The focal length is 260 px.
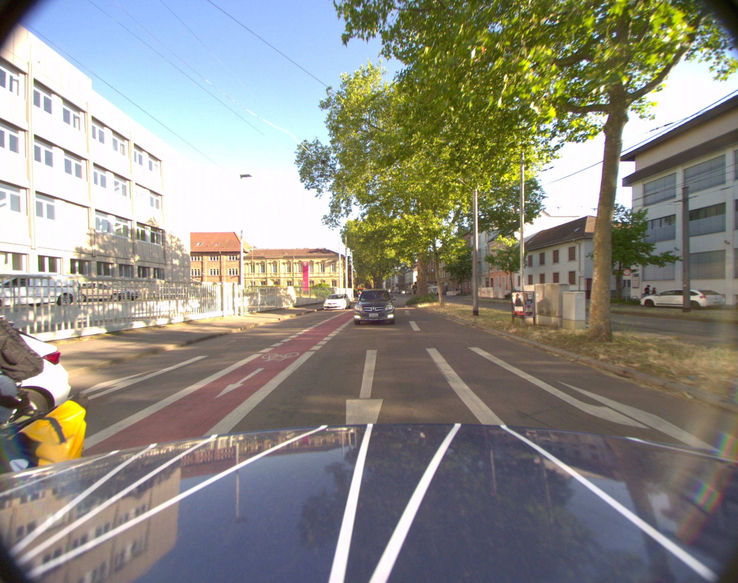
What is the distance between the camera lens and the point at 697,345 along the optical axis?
7587 millimetres

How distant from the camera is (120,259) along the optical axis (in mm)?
28585

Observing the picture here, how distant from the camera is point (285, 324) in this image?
44.7 ft

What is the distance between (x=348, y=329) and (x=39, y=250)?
28.9 meters

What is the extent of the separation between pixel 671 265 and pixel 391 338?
2773 centimetres

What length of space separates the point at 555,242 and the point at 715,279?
18.1 metres

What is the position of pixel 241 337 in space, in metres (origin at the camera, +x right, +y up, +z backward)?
(-5.08, -1.70, -10.21)

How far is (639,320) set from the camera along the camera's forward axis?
44.3ft

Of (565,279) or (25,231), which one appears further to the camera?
(565,279)

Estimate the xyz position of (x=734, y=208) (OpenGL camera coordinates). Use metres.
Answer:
(27.79, 6.57, -19.79)

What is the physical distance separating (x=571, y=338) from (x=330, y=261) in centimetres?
5932

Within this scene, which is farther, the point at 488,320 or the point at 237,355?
the point at 488,320

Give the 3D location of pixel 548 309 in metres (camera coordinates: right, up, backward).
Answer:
(6.04, -0.49, -8.79)

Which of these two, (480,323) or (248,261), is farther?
(248,261)

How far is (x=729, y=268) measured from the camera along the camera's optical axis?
20.0 meters

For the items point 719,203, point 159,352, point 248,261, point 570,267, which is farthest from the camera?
point 248,261

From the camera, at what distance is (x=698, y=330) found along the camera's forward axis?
10167 millimetres

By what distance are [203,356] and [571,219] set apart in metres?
60.3

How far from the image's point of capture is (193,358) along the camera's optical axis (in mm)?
7009

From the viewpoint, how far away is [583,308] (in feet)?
25.2

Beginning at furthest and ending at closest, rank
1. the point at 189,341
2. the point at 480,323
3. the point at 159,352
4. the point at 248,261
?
1. the point at 248,261
2. the point at 480,323
3. the point at 189,341
4. the point at 159,352

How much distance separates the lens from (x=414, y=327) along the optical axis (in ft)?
37.9

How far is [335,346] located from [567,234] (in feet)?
141
